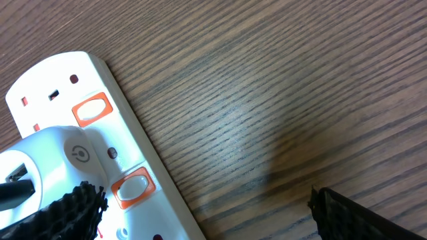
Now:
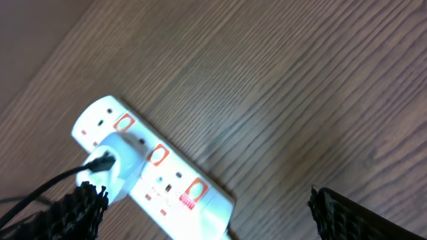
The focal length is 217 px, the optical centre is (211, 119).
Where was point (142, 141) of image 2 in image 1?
[113, 152]
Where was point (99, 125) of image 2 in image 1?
[50, 97]
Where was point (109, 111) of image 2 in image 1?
[74, 79]
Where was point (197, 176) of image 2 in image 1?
out of view
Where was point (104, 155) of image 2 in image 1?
[13, 175]
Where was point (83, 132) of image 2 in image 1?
[24, 101]
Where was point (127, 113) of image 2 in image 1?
[103, 91]
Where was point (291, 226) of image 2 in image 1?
out of view
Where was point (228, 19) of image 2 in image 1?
out of view
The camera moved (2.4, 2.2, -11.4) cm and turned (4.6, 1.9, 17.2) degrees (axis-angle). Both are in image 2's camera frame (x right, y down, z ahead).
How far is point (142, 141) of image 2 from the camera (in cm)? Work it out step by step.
Match in image 1: (113, 152)
Lens distortion: small
With the camera's turn undone = (113, 152) rotated by (-4.6, -1.9, -17.2) degrees = (120, 200)
Parallax in y = 200 − 141 = 59 px
Pixels from centre = 200 − 119 = 81 px
Depth = (focal length × move down − pixels from centre × move ahead) ÷ parallax = (217 × 2.2 − 81 × (-11.4)) ÷ 59 = (477.4 − (-923.4)) ÷ 59 = 1400.8 ÷ 59 = 23.7 cm
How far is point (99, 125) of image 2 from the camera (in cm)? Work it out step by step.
Match in image 1: (50, 97)
Lens distortion: small
With the camera's turn undone = (50, 97) rotated by (-4.6, -1.9, -17.2) degrees = (41, 165)
Parallax in x = 41 − 99 = -58 px
Pixels from centre = 41 − 211 = -170 px
Depth = (focal length × move right − pixels from centre × move ahead) ÷ parallax = (217 × 2.4 − (-170) × (-11.4)) ÷ (-58) = (520.8 − 1938) ÷ (-58) = -1417.2 ÷ (-58) = 24.4 cm
